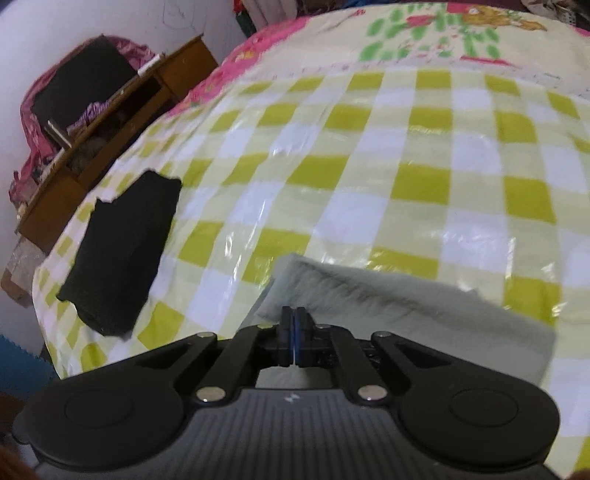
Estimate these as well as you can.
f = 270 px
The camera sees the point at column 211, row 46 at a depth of 169.8 centimetres.
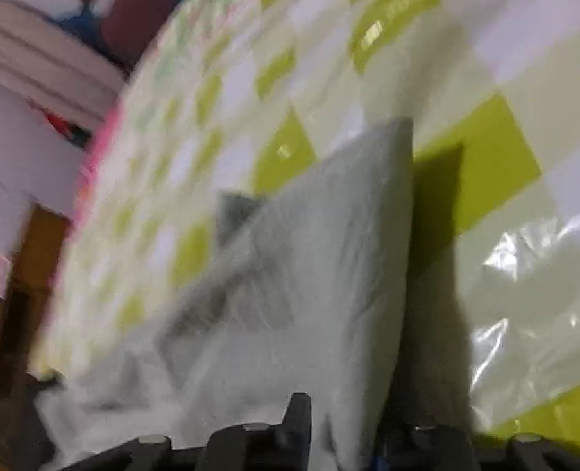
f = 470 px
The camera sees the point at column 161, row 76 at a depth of 90.7 centimetres.
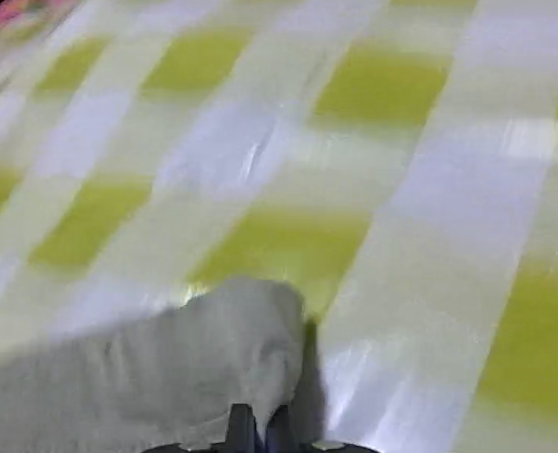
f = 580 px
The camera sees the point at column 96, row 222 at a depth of 27.1 centimetres.
